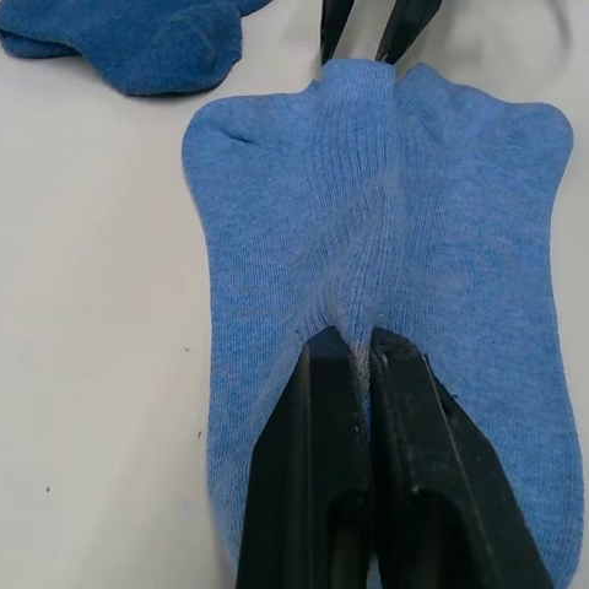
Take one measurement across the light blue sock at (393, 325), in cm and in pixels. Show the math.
Actual size ≈ 9.1 cm
Opposite edges: (214, 331), (555, 320)
Apparent size = sqrt((555 - 214)^2 + (331 - 320)^2) = 341 px
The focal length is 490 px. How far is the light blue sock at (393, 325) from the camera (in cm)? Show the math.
Depth = focal length * actual size / apparent size = 490 * 9.1 / 341 = 13.1 cm
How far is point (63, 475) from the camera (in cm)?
14.2
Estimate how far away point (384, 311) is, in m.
0.10
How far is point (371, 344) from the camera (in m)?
0.08
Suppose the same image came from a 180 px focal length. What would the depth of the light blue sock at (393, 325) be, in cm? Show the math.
Depth = focal length * actual size / apparent size = 180 * 9.1 / 341 = 4.8 cm
